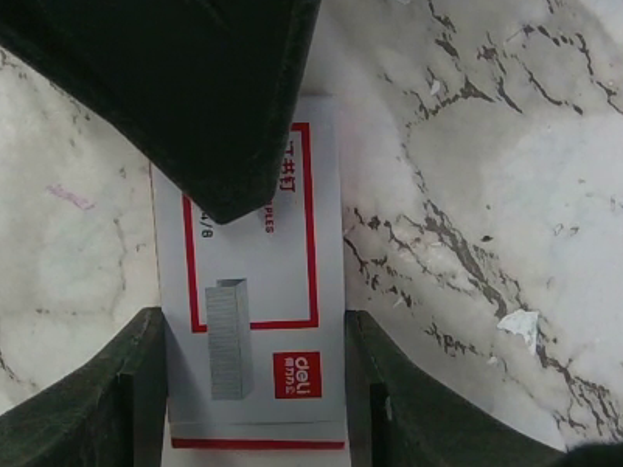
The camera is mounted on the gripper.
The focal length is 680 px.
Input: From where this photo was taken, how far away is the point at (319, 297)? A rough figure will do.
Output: 14 cm.
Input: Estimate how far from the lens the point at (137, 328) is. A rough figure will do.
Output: 13 cm.
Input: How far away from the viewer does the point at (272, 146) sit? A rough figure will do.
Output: 11 cm.
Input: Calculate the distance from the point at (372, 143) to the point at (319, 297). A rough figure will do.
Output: 4 cm.
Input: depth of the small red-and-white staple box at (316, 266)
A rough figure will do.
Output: 14 cm.
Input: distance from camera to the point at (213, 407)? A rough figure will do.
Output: 14 cm.
